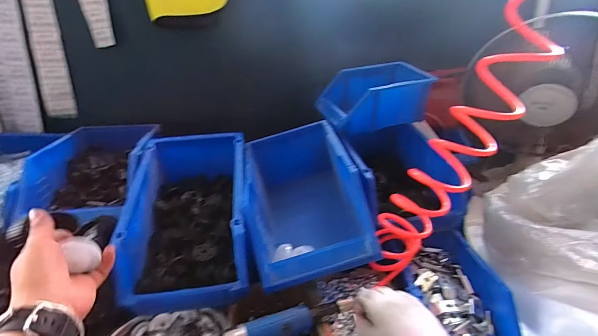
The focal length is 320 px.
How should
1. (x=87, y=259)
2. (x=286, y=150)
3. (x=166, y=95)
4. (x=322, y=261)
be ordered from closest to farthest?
(x=87, y=259) → (x=322, y=261) → (x=286, y=150) → (x=166, y=95)

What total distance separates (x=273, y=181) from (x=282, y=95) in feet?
2.545

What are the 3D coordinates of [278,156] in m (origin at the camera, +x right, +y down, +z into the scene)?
(-0.047, -0.026, 0.750)

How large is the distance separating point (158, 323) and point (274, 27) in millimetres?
1151

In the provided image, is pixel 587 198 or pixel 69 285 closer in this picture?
pixel 69 285

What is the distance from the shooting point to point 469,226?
755mm

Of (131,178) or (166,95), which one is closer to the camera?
(131,178)

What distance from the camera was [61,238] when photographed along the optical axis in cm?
36.8

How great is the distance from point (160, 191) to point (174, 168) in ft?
0.191

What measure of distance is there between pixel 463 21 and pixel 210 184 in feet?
3.311

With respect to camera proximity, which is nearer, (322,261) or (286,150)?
(322,261)

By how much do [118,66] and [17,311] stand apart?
2.332 ft

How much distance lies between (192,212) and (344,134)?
363mm

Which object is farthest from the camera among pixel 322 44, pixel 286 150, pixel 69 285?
pixel 322 44

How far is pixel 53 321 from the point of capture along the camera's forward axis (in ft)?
0.926

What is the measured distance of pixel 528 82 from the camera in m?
1.035

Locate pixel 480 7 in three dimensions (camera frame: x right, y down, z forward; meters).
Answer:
(0.596, -0.530, 1.068)

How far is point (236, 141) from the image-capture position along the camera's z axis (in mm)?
699

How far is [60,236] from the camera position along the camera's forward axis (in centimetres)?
36.9

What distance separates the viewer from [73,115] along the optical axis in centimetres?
84.8

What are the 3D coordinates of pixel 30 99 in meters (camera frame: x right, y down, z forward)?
(-0.669, -0.171, 0.808)

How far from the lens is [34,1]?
75.0 cm

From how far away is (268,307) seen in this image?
1.875ft
